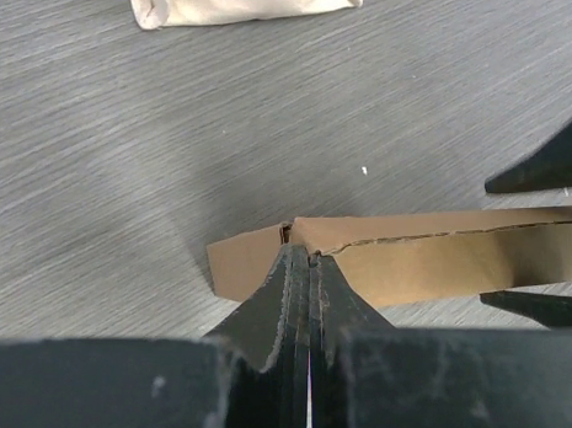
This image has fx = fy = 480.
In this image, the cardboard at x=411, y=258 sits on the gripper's right.
